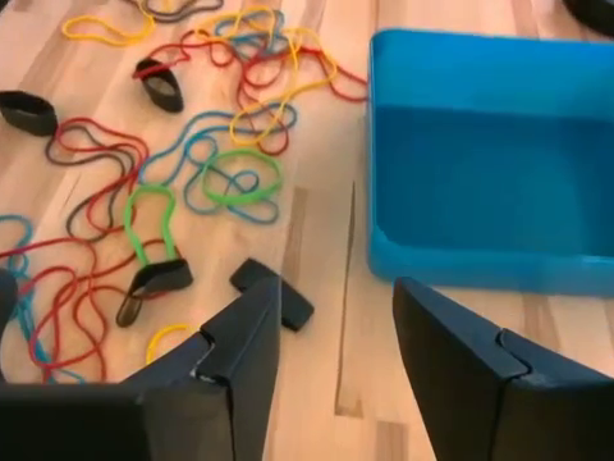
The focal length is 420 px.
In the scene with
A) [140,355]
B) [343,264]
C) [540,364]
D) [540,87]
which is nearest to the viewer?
[540,364]

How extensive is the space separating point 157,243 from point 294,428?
0.498 ft

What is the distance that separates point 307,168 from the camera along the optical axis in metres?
0.326

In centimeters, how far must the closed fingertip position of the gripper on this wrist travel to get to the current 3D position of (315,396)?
15.9

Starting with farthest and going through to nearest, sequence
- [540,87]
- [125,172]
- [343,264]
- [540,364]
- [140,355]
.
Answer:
[540,87] → [125,172] → [343,264] → [140,355] → [540,364]

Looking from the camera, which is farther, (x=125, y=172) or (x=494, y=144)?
(x=494, y=144)

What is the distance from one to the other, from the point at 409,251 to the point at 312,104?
7.40 inches

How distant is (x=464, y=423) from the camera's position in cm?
7.2

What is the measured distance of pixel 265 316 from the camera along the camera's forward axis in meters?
0.081

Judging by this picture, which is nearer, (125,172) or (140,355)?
(140,355)

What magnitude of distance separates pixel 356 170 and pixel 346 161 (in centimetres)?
1.1

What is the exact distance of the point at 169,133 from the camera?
1.113ft

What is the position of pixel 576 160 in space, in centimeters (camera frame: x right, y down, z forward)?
(22.0, -5.7, 33.8)

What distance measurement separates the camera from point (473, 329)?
0.075 metres

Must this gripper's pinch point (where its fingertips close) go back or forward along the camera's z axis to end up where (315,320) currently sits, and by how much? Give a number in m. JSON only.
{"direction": "forward", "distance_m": 0.159}

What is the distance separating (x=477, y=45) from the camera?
1.027 feet

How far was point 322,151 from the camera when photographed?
1.098 ft

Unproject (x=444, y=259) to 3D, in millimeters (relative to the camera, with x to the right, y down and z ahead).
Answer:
(75, 16, 226)

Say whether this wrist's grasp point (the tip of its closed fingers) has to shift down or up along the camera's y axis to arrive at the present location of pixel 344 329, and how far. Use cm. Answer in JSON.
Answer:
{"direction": "down", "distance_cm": 4.5}

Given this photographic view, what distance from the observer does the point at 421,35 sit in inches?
12.15

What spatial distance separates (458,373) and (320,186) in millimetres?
253

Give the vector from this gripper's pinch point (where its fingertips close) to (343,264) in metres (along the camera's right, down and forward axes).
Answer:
(0.014, 0.005, 0.179)

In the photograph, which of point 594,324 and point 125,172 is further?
point 125,172

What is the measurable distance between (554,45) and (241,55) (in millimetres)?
260

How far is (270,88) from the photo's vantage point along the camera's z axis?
14.45 inches

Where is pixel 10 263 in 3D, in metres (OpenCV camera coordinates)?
(-0.201, 0.022, 0.280)

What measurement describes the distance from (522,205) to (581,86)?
11.9cm
